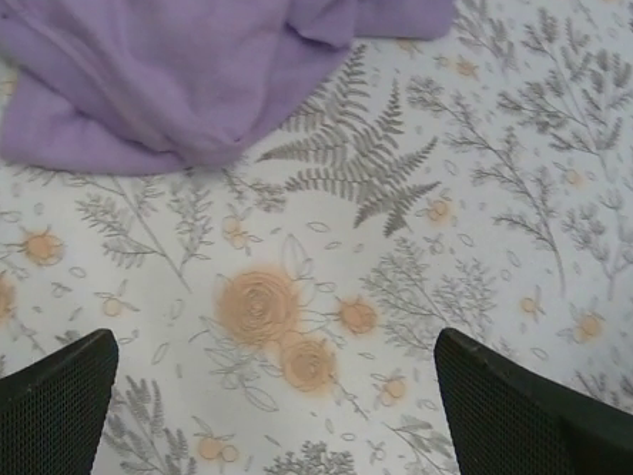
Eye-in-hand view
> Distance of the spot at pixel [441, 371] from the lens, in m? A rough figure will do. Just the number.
0.15
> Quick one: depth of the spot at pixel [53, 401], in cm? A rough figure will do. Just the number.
10
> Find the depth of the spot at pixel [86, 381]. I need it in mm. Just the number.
122
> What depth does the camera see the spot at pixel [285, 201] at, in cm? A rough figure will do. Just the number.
32
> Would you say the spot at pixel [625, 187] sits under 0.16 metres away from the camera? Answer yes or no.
No
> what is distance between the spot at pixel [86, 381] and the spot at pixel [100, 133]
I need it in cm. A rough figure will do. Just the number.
20
